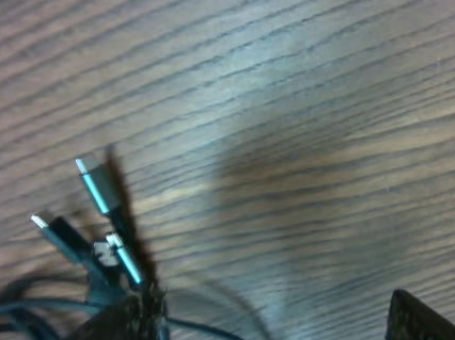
- Given the gripper's current pointing direction, how far ahead of the fingertips is the small connector seen at column 96, row 179?
- Projected onto the approach axis, the distance from the fingertips to the small connector seen at column 96, row 179 comes to 8.3cm.
- is the gripper right of the small connector seen at column 96, row 179
- yes
